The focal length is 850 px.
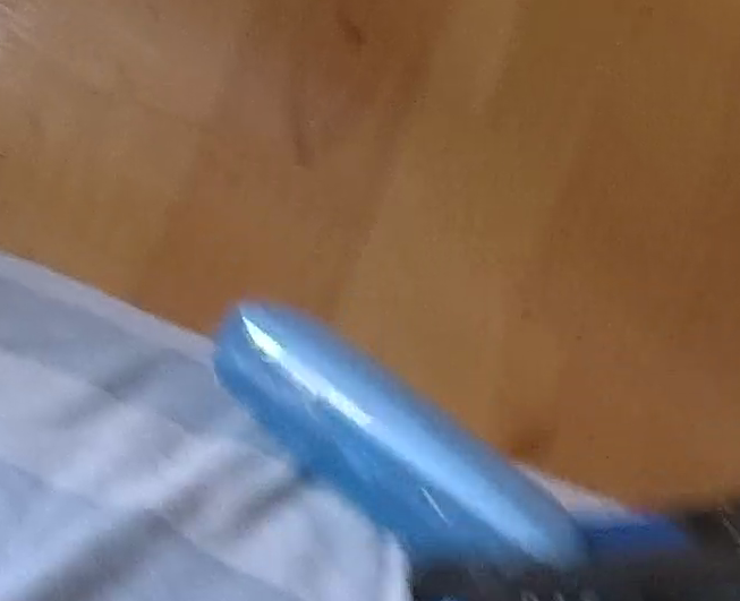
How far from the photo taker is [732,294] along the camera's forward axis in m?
0.41

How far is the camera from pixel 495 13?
0.38 m

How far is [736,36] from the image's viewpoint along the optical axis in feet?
1.20

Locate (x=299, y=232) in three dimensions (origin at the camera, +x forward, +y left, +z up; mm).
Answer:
(399, 33, 32)

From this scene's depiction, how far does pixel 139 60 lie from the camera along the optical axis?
0.39 meters

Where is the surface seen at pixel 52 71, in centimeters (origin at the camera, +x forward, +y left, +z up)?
(38.7, 15.1, 11.7)

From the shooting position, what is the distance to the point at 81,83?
38.8 centimetres

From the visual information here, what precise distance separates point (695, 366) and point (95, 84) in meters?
0.33

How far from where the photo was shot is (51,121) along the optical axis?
384mm

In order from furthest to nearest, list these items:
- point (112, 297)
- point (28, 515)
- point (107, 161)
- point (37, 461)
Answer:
point (107, 161) > point (112, 297) > point (37, 461) > point (28, 515)

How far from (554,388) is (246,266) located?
0.528 feet

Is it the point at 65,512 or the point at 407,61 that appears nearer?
the point at 65,512

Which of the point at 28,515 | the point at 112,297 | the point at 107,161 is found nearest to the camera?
the point at 28,515

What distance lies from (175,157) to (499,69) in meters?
0.16

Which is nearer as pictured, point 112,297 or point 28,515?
point 28,515

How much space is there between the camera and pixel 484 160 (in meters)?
0.40

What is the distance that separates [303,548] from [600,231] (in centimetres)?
23.9

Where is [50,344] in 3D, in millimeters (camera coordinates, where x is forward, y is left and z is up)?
(283, 112, -15)

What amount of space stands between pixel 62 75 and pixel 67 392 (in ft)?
0.65

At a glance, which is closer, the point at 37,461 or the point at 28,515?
the point at 28,515

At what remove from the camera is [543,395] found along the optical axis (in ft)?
1.33

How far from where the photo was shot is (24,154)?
1.247 feet

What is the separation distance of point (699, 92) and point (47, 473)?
0.33 meters
